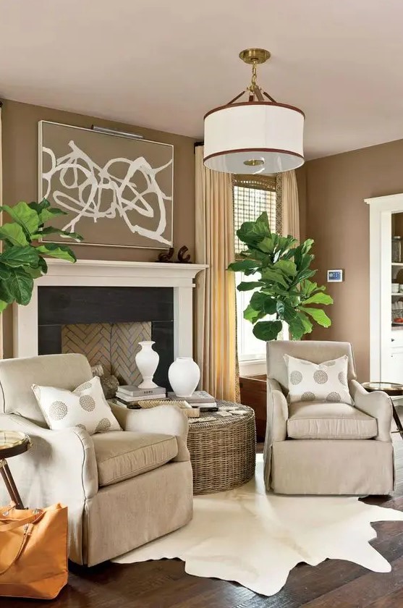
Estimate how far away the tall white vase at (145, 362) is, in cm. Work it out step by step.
Opposite edges: (147, 340), (147, 389)
Physical size ≈ 35.8 cm
Size in pixels = 389 - 340 = 49 px
Focal length ≈ 610 px
Depth = focal length · physical size / size in pixels = 610 · 35.8 / 49 = 445.7 cm
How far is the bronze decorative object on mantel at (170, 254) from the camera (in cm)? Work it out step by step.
Opposite edges: (158, 255), (190, 255)
Physical size ≈ 28.1 cm
Size in pixels = 190 - 158 = 32 px
Depth = focal length · physical size / size in pixels = 610 · 28.1 / 32 = 535.7 cm
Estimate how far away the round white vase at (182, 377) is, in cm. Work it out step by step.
Opposite edges: (184, 357), (184, 398)
Physical size ≈ 28.5 cm
Size in pixels = 398 - 357 = 41 px
Depth = focal length · physical size / size in pixels = 610 · 28.5 / 41 = 424.0 cm
